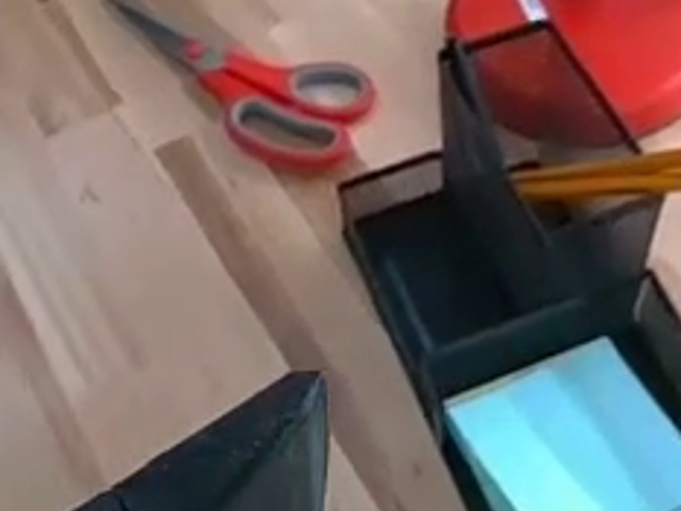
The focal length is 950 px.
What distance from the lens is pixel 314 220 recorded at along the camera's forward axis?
18.62 inches

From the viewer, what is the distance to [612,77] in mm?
476

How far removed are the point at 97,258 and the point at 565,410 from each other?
0.236 meters

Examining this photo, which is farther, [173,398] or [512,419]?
[173,398]

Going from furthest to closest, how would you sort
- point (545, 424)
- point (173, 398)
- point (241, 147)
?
point (241, 147) → point (173, 398) → point (545, 424)

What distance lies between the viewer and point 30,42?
1.852 feet

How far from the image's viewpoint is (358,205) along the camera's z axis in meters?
0.451

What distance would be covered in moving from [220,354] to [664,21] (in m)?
0.290

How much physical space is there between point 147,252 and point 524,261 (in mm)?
193

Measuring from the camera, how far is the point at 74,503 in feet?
1.326

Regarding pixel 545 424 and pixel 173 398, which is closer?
pixel 545 424

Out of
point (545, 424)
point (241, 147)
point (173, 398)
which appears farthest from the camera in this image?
point (241, 147)

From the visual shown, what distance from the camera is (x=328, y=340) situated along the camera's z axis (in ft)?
1.425

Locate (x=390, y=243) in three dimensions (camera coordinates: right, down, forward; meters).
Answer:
(0.025, -0.006, 0.450)

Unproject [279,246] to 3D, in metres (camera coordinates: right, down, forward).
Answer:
(-0.028, -0.004, 0.466)

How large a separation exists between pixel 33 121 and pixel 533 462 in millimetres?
328

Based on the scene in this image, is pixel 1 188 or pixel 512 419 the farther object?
pixel 1 188

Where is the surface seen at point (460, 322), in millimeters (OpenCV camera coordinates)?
(55, 30, 421)

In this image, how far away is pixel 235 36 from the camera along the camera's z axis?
1.814 ft

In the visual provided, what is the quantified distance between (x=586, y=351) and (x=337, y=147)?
17.1 cm

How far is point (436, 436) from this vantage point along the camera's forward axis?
0.388m

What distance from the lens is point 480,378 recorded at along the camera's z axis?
0.385 metres

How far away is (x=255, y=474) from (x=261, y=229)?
396 millimetres
